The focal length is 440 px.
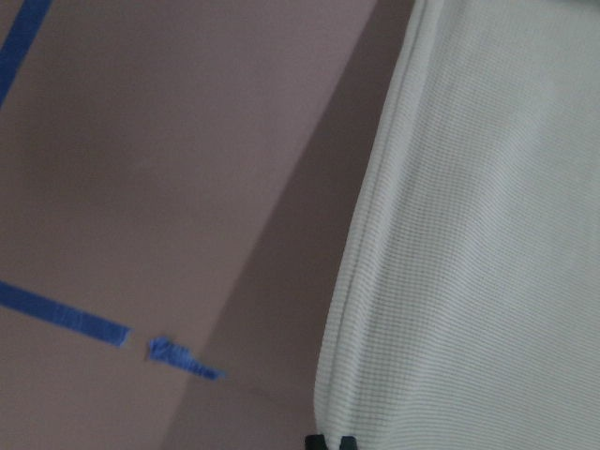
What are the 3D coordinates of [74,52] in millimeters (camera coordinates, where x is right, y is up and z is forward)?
(-100, 78, 192)

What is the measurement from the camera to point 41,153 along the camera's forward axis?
191 millimetres

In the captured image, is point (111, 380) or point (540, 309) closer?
point (111, 380)

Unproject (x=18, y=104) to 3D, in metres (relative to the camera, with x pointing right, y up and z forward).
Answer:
(-0.123, 0.053, 0.189)

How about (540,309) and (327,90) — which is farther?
(540,309)

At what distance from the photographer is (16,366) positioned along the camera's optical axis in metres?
0.192

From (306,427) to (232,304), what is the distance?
74mm

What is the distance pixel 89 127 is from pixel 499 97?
0.656 ft

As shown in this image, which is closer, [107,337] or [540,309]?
[107,337]

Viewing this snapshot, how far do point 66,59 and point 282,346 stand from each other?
164mm

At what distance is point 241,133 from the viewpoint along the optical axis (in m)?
0.206

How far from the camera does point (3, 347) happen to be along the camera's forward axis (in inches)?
7.52

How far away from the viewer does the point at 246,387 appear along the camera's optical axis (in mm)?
211

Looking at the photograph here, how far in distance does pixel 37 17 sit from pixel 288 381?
201 mm

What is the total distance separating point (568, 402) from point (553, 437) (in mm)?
21

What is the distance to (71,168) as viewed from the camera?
0.634 ft

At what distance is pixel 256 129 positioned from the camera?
20.7 centimetres

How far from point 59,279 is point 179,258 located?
0.053 metres

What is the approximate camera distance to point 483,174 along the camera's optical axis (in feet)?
0.711

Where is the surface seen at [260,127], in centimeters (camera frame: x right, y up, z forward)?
(-1.9, 4.7, 20.8)

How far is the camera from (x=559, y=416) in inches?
9.31
